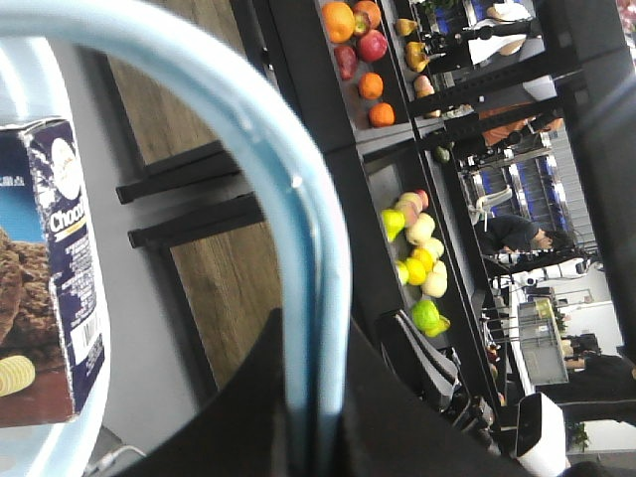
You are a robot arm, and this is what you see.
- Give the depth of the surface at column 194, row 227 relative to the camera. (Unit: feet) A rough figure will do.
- Around 4 ft.
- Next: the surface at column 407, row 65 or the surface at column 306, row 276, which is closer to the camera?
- The surface at column 306, row 276.
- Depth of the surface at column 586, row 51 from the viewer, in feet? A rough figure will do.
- Around 4 ft.
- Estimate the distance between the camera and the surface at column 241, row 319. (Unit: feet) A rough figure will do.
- Around 4 ft.
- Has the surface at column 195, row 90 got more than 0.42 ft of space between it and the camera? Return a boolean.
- False
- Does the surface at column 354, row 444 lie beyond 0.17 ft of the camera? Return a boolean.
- True
